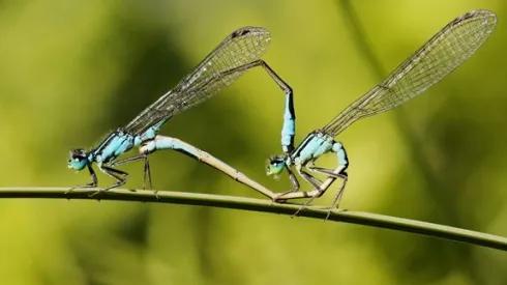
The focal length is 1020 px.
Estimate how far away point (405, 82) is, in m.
0.11
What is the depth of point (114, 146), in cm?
11.1
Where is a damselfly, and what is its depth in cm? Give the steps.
Pixel: (380, 102)
Endpoints: (276, 197), (491, 12)
Size in pixels = √((491 - 276)² + (197 - 12)²) = 284 px
Physical size ≈ 2.9 cm
Depth = focal length · physical size / size in pixels = 1020 · 2.9 / 284 = 10.4 cm
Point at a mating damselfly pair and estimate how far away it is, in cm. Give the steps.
Pixel: (317, 140)
Endpoints: (68, 162), (494, 28)
Size in pixels = √((494 - 68)² + (162 - 28)²) = 447 px
Physical size ≈ 4.7 cm
Depth = focal length · physical size / size in pixels = 1020 · 4.7 / 447 = 10.7 cm
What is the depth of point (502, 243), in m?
0.08
